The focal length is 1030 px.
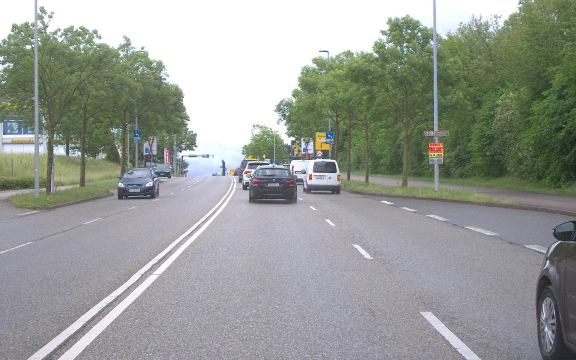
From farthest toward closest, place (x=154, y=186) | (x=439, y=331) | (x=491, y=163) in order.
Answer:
(x=491, y=163)
(x=154, y=186)
(x=439, y=331)

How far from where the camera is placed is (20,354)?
27.0 feet

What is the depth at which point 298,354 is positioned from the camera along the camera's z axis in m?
8.12

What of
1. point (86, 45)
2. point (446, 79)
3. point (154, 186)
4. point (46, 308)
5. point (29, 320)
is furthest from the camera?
point (154, 186)

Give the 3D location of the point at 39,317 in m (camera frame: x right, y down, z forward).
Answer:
(-2.43, 1.38, 10.13)

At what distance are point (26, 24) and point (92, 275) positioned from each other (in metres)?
35.0

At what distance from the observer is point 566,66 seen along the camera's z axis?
1549 inches

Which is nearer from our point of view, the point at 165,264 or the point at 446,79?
the point at 165,264

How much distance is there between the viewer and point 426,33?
47.6 meters

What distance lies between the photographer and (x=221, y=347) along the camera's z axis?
8440 mm

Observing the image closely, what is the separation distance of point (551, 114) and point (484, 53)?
15.9 metres

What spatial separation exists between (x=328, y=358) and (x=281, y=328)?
4.47 ft

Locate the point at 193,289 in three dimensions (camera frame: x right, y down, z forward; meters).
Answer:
(-1.11, 1.36, 12.35)

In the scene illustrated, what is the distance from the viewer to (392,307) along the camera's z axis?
36.4 ft

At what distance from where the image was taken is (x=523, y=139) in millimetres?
50851

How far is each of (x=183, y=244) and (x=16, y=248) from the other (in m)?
3.28

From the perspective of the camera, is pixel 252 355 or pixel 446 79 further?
pixel 446 79

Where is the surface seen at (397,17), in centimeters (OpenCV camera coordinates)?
(522, -738, 4803)

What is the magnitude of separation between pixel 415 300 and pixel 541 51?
3579 centimetres

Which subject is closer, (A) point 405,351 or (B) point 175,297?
(A) point 405,351

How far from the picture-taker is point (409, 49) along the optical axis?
4678cm

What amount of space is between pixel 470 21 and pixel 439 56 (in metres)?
17.0

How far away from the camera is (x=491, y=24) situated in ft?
190
